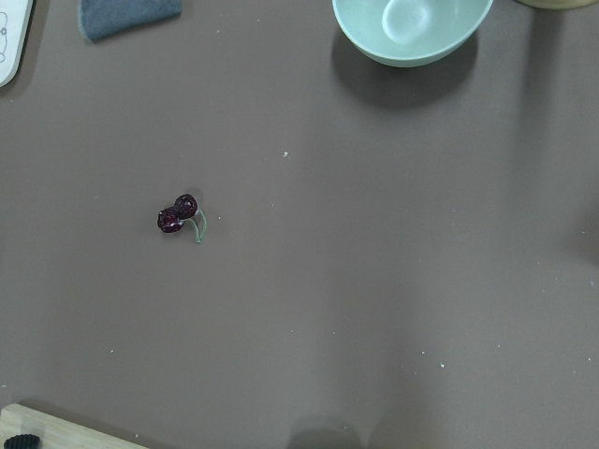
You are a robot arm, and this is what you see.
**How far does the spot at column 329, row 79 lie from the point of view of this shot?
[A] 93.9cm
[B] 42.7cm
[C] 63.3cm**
[B] 42.7cm

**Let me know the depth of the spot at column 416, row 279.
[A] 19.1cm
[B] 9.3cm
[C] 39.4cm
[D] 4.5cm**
[C] 39.4cm

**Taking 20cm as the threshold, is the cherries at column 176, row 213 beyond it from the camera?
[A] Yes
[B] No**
[A] Yes

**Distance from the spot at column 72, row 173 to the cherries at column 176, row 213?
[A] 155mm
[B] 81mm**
[A] 155mm

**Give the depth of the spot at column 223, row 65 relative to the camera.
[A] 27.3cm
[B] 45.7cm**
[B] 45.7cm

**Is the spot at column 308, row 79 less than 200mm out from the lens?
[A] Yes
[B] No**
[B] No

